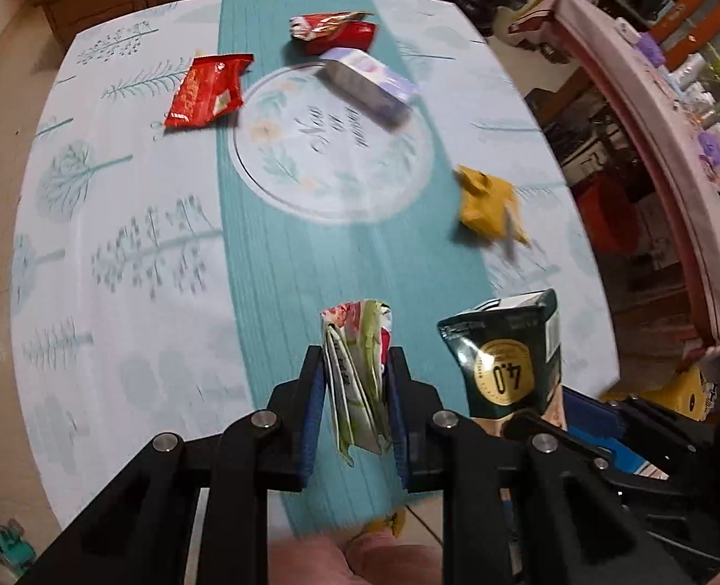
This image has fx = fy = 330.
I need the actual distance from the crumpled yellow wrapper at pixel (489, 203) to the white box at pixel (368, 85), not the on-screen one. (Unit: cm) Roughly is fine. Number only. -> 17
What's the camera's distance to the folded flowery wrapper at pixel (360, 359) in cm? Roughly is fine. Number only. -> 11
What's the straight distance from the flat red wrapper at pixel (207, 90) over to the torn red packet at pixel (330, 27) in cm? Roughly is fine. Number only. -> 16
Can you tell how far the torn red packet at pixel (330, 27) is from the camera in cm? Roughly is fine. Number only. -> 29
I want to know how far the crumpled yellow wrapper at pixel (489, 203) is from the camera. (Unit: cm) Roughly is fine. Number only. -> 30
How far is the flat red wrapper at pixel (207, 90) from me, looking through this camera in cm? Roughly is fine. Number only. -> 27
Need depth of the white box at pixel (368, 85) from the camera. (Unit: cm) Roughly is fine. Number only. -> 29
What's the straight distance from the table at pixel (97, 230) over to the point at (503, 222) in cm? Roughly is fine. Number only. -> 40
